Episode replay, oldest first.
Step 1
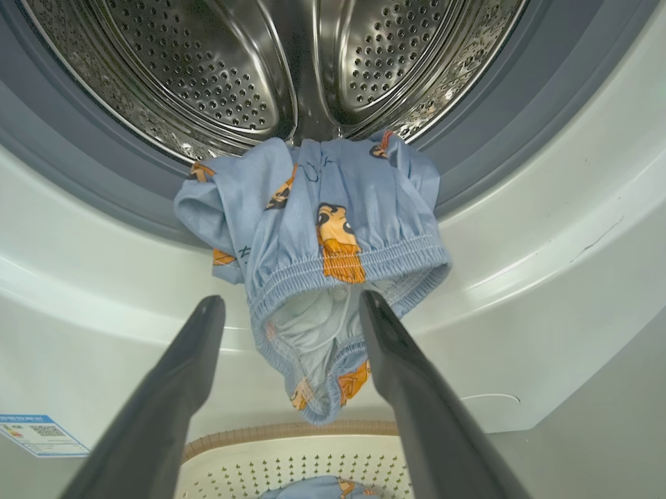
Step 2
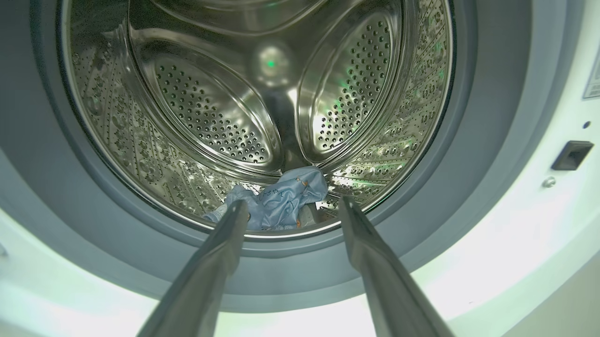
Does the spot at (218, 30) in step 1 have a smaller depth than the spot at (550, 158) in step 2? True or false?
false

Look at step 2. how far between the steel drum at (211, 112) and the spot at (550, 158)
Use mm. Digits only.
478

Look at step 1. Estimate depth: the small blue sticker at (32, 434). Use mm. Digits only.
295

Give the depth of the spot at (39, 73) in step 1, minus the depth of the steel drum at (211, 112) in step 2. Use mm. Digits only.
-295

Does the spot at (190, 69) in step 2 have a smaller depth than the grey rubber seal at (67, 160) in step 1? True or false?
false

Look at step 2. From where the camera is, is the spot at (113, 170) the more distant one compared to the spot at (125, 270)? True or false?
true

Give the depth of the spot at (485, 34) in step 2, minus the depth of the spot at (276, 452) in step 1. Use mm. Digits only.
-175

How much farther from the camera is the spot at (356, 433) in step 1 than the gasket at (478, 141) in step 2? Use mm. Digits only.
151

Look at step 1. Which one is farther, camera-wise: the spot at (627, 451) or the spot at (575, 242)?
spot at (627, 451)

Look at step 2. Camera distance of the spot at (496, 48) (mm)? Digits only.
129

